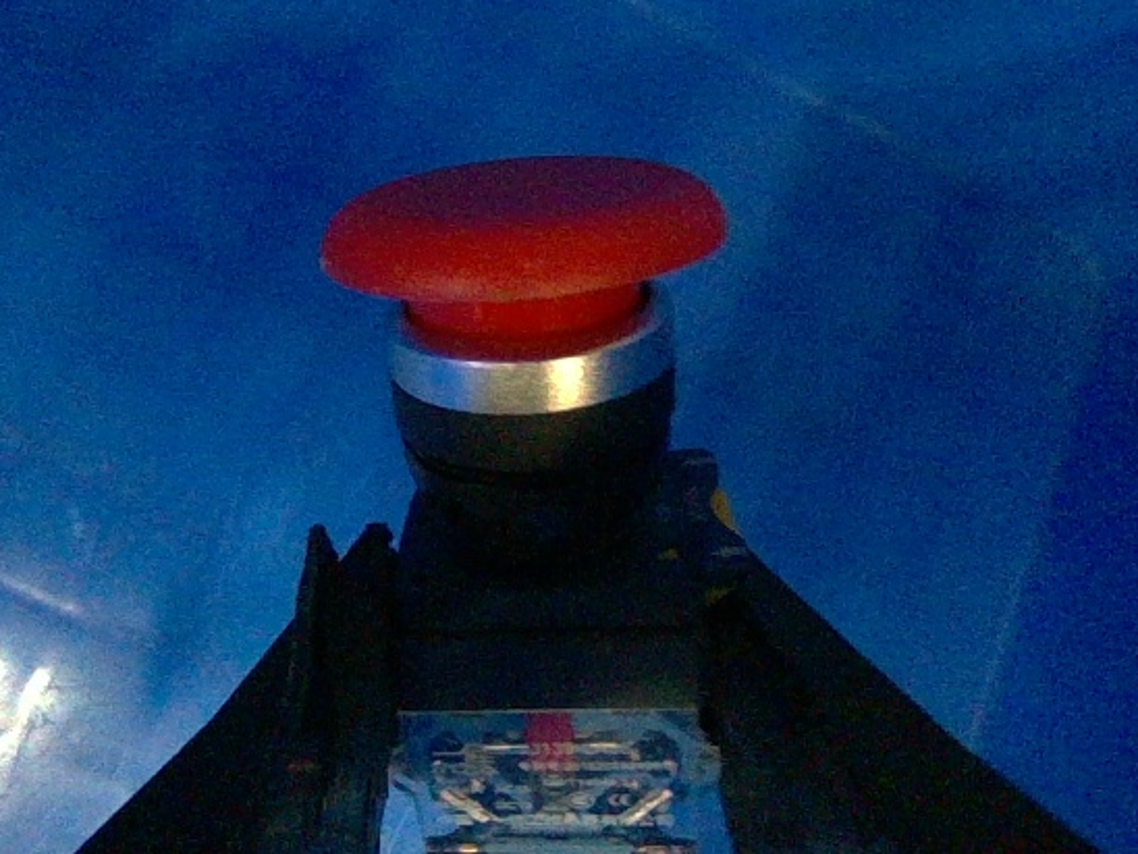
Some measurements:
Question: How long would the red button be if I held it up to a ruler?
Answer: 3.7 cm.

